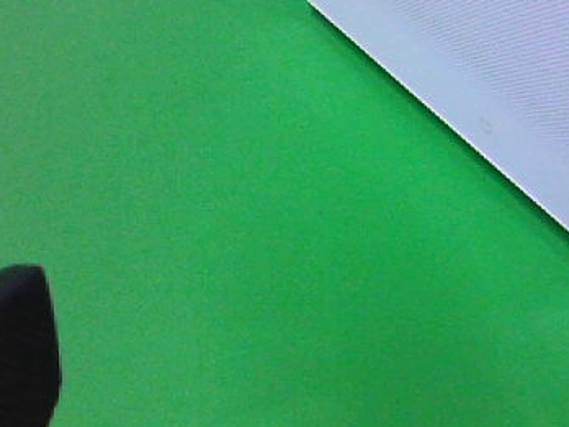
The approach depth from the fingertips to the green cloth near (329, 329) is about 23 cm.
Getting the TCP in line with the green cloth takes 2 cm left and 17 cm down.
